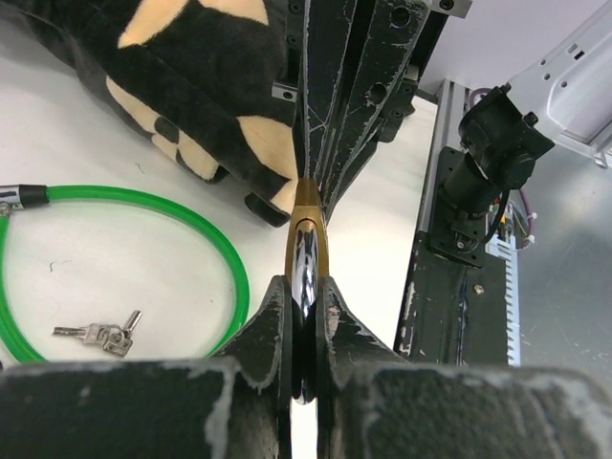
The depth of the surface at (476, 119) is 43.6 centimetres.
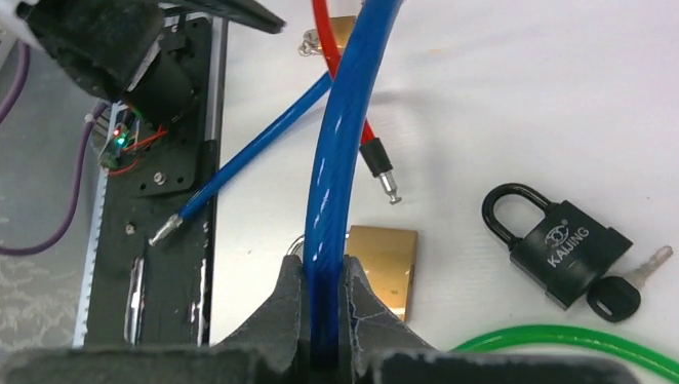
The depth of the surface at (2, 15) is 30.7 centimetres.
